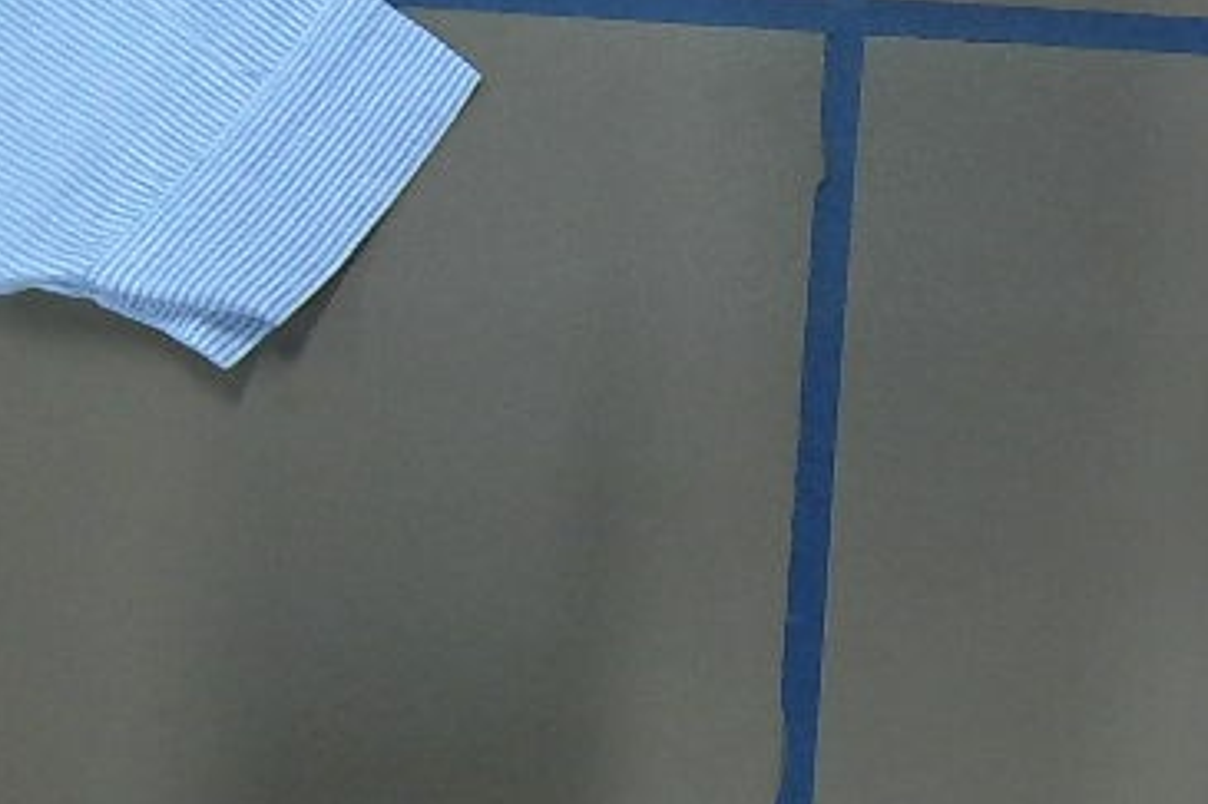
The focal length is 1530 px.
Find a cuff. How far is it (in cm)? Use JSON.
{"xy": [259, 226], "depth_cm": 38.6}
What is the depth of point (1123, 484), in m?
0.386
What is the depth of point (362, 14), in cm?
39.5
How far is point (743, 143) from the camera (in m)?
0.393
